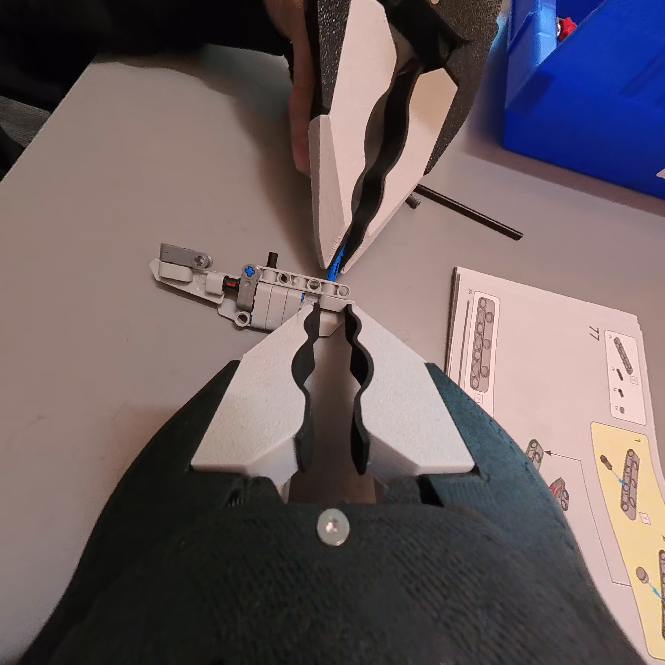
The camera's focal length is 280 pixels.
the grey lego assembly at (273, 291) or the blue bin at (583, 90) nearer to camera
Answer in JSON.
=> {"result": "grey lego assembly"}
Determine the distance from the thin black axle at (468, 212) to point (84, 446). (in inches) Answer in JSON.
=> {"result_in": 9.8}
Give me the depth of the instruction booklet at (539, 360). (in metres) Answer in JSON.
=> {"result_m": 0.164}
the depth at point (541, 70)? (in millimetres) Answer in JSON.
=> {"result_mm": 164}
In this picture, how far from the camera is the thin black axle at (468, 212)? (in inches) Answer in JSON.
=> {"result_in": 7.4}
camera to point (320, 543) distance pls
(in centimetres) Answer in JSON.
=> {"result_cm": 4.8}
